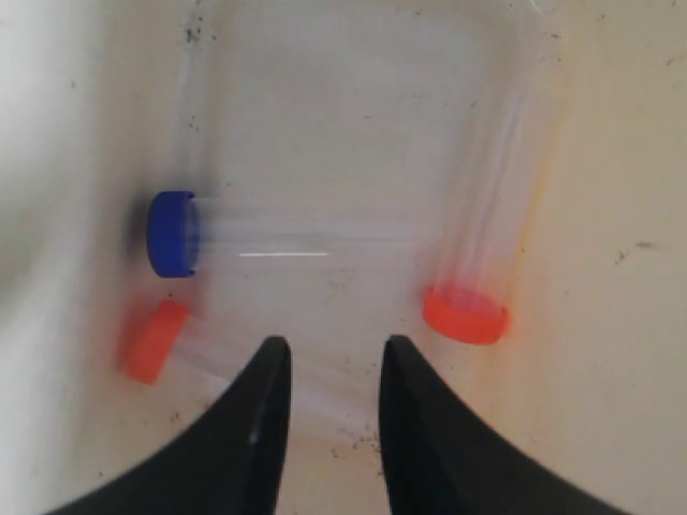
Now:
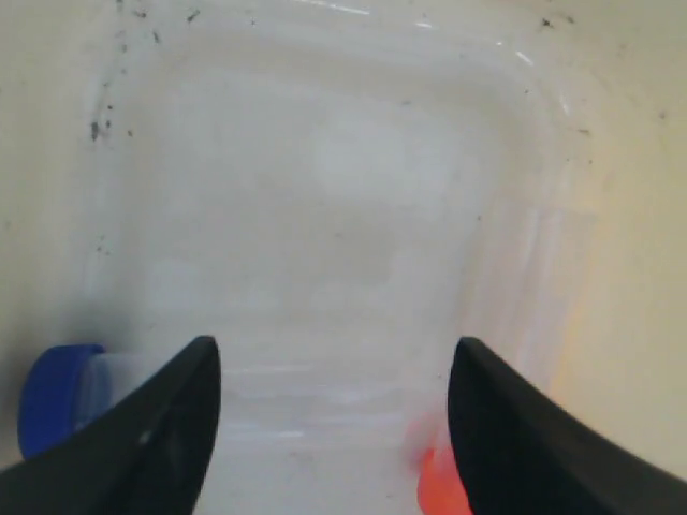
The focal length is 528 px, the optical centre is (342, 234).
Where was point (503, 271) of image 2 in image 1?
[490, 147]
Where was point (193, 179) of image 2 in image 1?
[258, 73]
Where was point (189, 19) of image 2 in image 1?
out of view
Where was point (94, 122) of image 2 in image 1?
[189, 29]
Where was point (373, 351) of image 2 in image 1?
[389, 208]
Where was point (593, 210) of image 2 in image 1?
[559, 97]
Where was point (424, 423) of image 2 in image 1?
[427, 264]
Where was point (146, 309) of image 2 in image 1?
[225, 171]
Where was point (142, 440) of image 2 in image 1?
on the gripper
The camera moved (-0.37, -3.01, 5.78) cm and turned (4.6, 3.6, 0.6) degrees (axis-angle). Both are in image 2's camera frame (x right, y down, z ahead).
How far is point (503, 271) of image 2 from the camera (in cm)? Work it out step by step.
Match in image 1: (490, 147)
Lens distortion: small
Without the rotation = (490, 147) rotated by (-4.6, -3.6, -0.6) degrees = (453, 190)
Disparity in y = 190 − 271 = -81 px
Pixels from centre = 190 − 234 = -44 px
Depth = (focal length × move down − pixels from centre × move ahead) ÷ disparity = (528 × (-3.01) − (-44) × 5.78) ÷ (-81) = (-1589.28 − (-254.32)) ÷ (-81) = -1334.96 ÷ (-81) = 16.5 cm
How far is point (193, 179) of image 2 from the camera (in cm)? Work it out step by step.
Match in image 1: (258, 73)
Lens distortion: small
Without the rotation = (258, 73) rotated by (-4.6, -3.6, -0.6) degrees = (224, 118)
Disparity in y = 118 − 179 = -61 px
Pixels from centre = 118 − 234 = -116 px
Depth = (focal length × move down − pixels from centre × move ahead) ÷ disparity = (528 × (-3.01) − (-116) × 5.78) ÷ (-61) = (-1589.28 − (-670.48)) ÷ (-61) = -918.8 ÷ (-61) = 15.1 cm
